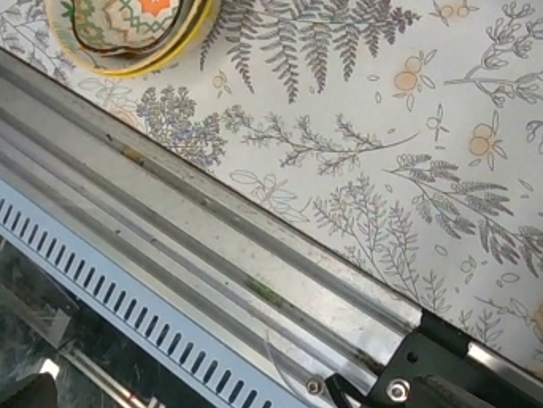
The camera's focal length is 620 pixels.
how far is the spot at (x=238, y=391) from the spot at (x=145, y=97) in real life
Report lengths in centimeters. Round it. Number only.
22
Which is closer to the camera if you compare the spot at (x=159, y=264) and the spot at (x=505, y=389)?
spot at (x=505, y=389)
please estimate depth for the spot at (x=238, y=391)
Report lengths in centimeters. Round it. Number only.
41
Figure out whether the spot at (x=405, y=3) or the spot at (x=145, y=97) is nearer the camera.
spot at (x=405, y=3)
